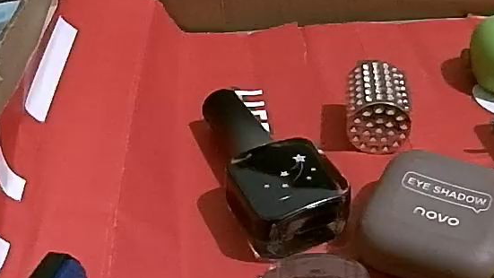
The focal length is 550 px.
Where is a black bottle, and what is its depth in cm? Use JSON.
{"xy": [285, 189], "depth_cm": 17.4}
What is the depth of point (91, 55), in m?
0.218
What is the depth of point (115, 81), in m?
0.217
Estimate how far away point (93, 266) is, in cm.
15.1
